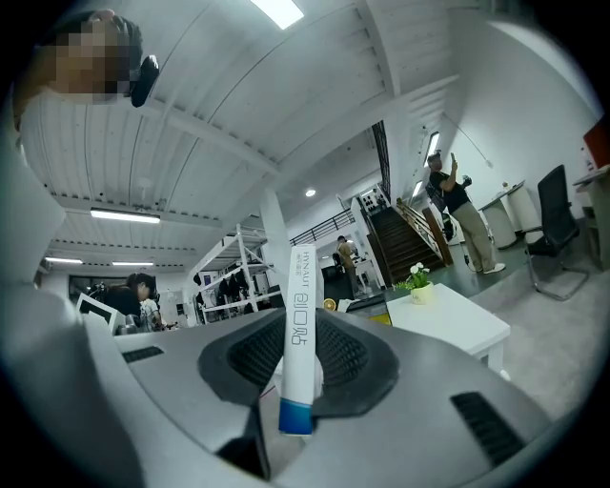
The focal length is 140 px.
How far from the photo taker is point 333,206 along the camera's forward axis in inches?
323.64

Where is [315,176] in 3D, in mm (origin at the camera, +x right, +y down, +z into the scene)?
(643, -3146, 6714)

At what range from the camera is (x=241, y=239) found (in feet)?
5.890

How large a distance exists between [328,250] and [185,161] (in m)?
7.367

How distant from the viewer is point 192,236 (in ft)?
11.063

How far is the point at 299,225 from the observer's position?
29.569 feet

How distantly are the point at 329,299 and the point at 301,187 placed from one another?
705.5 centimetres

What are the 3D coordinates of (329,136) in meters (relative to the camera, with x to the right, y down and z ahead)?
(0.372, -1.463, 1.754)

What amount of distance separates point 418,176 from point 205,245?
6.995 m

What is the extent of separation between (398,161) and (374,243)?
2.082 metres

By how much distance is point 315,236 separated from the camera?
27.612ft

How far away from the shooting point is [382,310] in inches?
21.11

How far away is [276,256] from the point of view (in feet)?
6.697

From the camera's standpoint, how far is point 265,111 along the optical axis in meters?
1.332

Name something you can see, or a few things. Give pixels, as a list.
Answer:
- bandage box (300,335)

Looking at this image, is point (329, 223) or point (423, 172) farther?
point (329, 223)

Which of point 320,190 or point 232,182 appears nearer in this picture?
point 232,182

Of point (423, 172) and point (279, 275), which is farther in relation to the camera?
point (423, 172)
